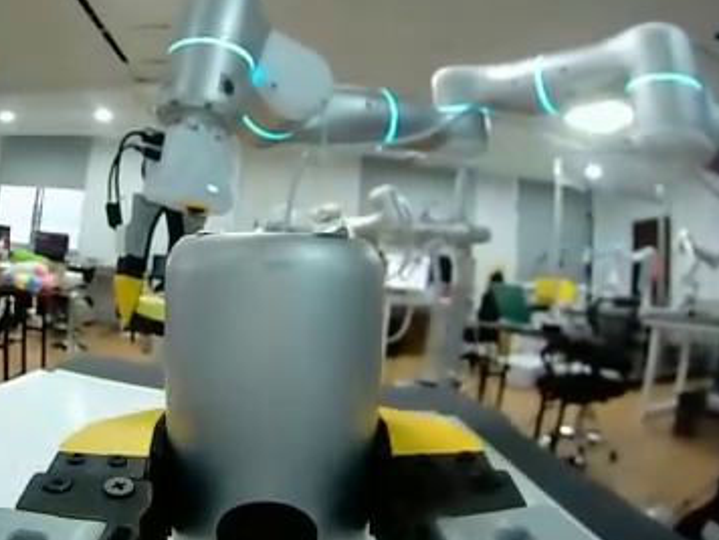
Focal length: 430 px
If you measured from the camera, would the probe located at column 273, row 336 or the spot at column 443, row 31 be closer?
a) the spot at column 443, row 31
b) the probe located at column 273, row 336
b
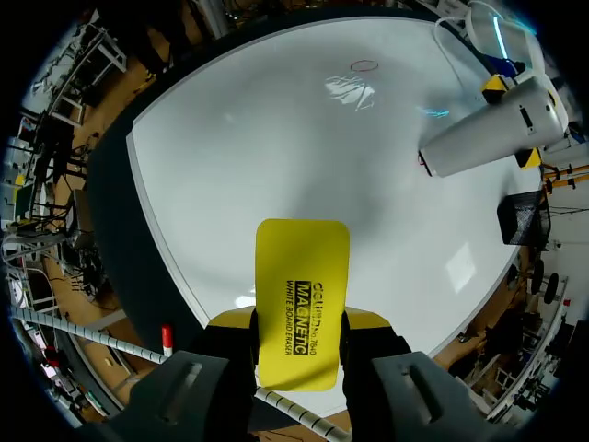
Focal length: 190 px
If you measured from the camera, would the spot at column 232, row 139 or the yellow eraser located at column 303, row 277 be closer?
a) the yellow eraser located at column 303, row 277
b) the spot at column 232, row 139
a
